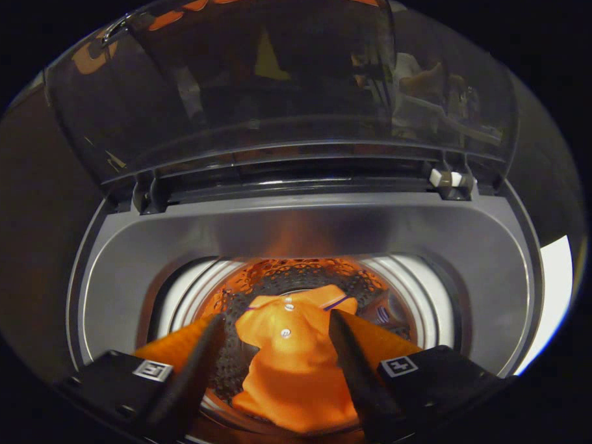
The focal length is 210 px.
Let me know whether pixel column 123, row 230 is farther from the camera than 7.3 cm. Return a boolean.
true
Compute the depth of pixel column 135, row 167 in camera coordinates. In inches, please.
5 in or so.
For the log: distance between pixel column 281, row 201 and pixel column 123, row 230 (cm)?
roughly 13 cm
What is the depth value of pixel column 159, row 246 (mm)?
Roughly 149 mm.
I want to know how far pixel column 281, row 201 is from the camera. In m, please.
Somewhere near 0.13 m.
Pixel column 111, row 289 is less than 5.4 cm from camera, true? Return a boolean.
false
